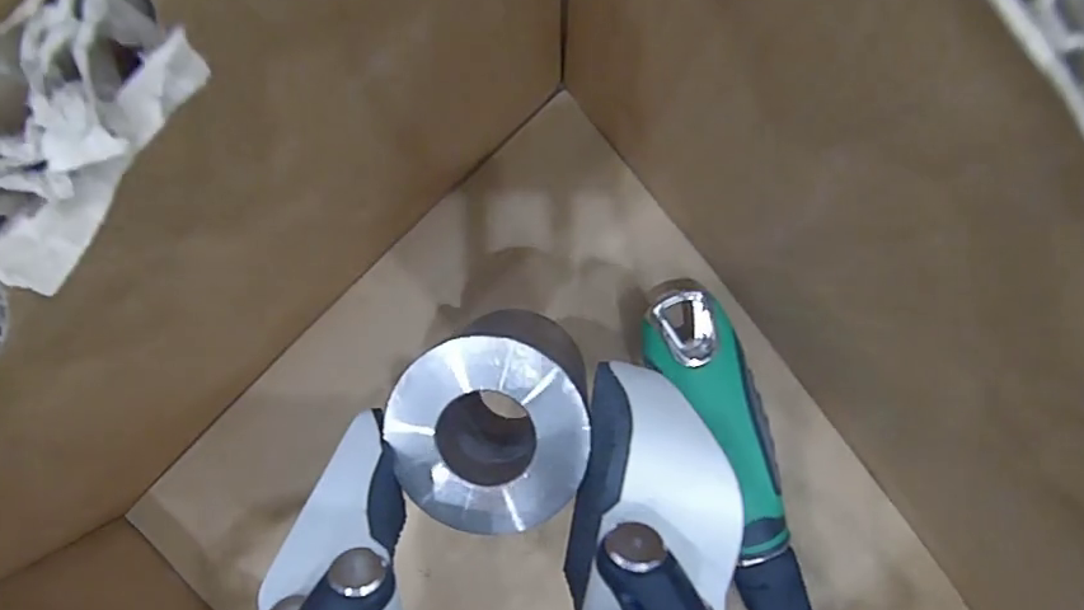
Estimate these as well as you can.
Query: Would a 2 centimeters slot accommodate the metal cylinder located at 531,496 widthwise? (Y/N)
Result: N
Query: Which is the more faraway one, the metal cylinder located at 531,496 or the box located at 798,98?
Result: the metal cylinder
